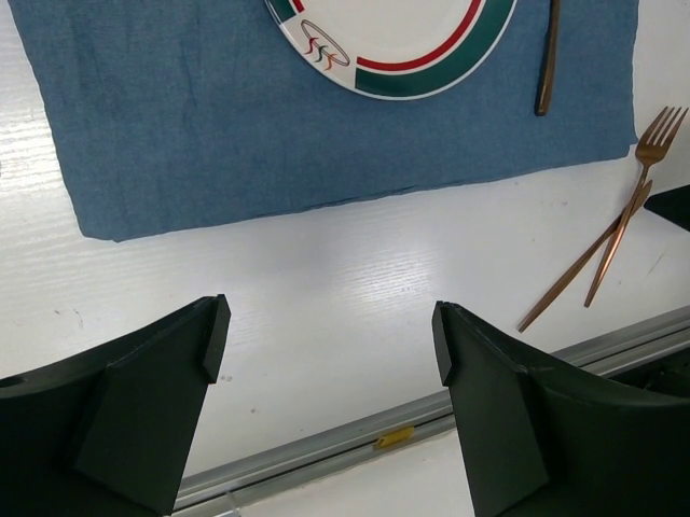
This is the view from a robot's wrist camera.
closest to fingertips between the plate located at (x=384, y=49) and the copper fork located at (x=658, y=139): The plate
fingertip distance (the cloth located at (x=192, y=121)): 7.7in
